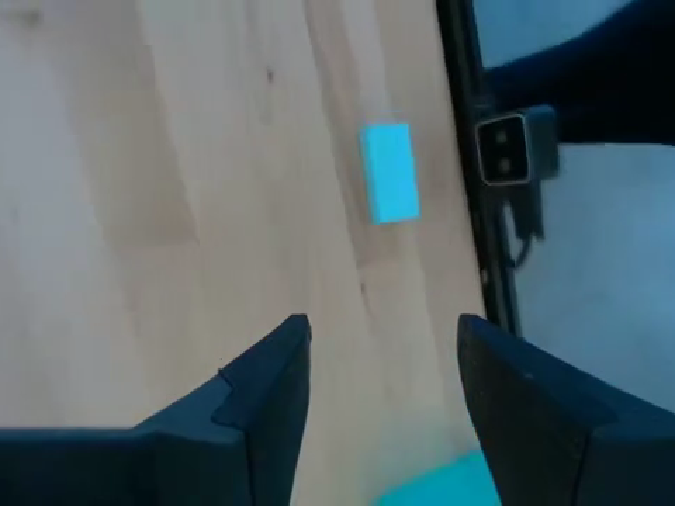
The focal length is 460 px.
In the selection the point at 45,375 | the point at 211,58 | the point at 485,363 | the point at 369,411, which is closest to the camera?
the point at 485,363

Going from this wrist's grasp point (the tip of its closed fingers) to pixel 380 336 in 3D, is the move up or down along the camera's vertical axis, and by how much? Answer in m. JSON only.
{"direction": "down", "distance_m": 0.036}

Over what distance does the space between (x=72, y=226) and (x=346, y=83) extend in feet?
0.605

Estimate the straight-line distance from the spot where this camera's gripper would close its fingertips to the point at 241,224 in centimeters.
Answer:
18.1

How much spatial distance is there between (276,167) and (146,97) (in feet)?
0.267

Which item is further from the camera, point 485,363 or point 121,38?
point 121,38

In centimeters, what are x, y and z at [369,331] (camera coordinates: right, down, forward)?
(2.1, 5.2, 30.5)

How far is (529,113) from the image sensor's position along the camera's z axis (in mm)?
279

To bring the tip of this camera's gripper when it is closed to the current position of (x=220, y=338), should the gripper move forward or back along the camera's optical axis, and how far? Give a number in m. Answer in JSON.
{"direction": "forward", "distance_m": 0.160}

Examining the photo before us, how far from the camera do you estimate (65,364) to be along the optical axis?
24.0cm

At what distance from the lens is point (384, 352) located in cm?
31.0

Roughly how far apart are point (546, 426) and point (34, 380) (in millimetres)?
257

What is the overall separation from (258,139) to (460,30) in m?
0.170

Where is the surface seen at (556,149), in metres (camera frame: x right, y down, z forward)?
(0.139, -0.066, 0.288)

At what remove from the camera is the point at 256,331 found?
27.7cm

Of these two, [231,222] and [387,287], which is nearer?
[231,222]

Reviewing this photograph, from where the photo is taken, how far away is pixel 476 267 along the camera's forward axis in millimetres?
337

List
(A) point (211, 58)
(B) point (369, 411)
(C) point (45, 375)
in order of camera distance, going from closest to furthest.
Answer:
(C) point (45, 375)
(A) point (211, 58)
(B) point (369, 411)

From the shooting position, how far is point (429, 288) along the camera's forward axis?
1.057 ft

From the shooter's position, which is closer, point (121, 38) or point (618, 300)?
point (121, 38)

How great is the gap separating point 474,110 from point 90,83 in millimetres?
243

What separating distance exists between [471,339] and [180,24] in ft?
0.821

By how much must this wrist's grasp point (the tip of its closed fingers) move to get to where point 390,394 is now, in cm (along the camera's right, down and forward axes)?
(2.6, 7.7, 20.2)

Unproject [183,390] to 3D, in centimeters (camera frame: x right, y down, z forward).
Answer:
(-8.9, 7.9, 26.2)

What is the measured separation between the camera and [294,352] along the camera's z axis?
83 millimetres

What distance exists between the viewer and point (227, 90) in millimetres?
269

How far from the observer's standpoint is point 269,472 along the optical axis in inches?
2.69
